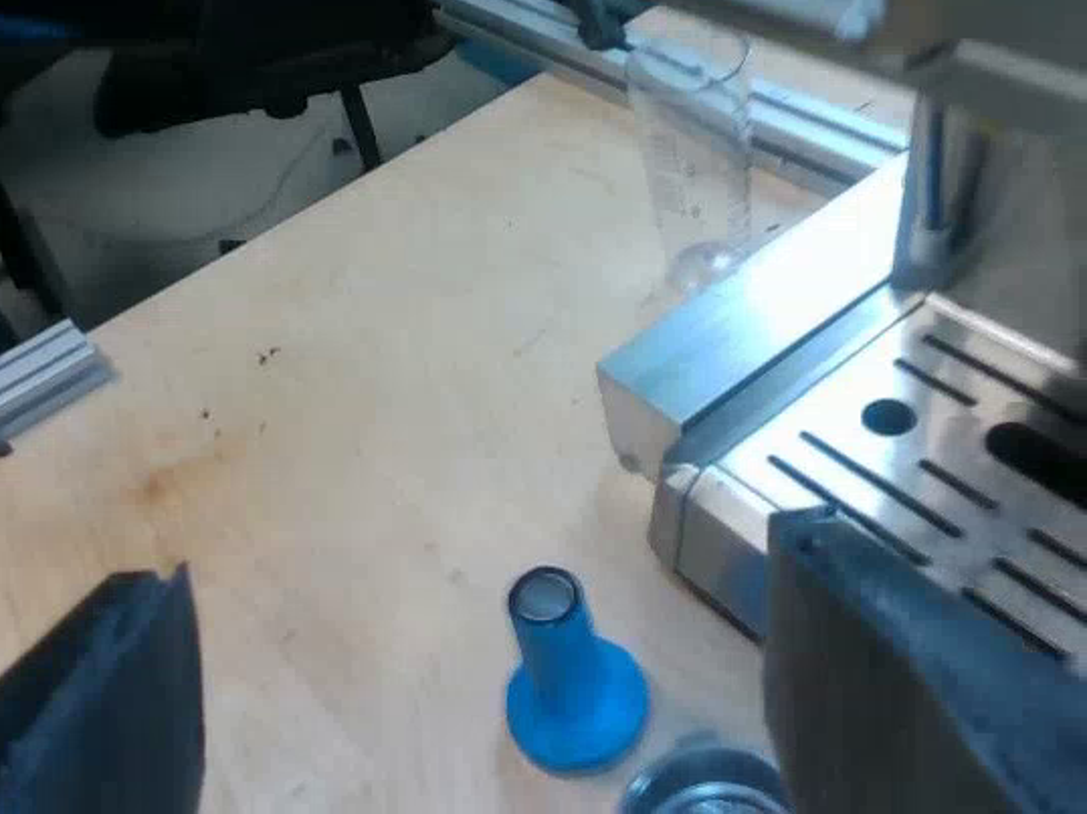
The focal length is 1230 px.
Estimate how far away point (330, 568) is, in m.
0.517
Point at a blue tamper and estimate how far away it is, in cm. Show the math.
Position in the image: (576, 691)
Endpoints: (517, 668), (640, 672)
Size in pixels = √((640 − 517)² + (672 − 668)²) = 123 px
Actual size ≈ 4.5 cm
Depth = focal length × actual size ÷ size in pixels = 1230 × 4.5 ÷ 123 = 45.0 cm
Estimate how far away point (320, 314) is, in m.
0.648
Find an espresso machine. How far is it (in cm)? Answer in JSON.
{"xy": [881, 374], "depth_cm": 44.6}
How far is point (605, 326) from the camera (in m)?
0.589
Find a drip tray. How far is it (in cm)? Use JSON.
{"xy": [940, 439], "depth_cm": 41.9}
